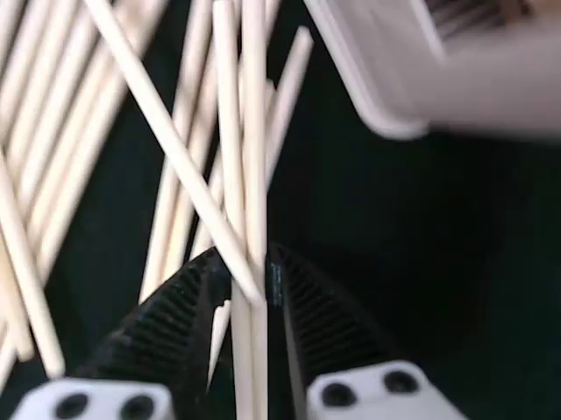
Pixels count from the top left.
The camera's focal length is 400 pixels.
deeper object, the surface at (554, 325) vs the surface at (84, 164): The surface at (554, 325)
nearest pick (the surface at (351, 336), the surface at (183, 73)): The surface at (351, 336)
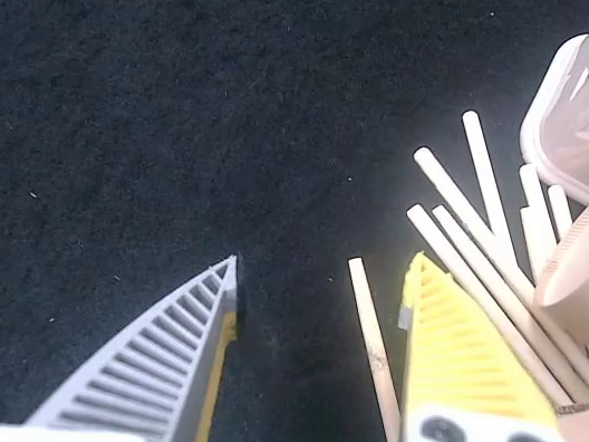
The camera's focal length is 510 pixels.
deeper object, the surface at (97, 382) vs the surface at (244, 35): The surface at (244, 35)
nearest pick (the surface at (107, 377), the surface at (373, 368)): The surface at (107, 377)
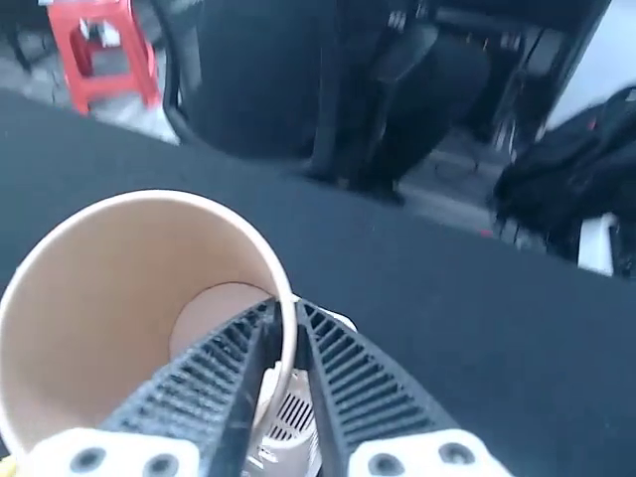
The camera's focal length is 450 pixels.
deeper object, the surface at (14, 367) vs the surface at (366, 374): The surface at (14, 367)
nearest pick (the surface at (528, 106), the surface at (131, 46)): The surface at (528, 106)
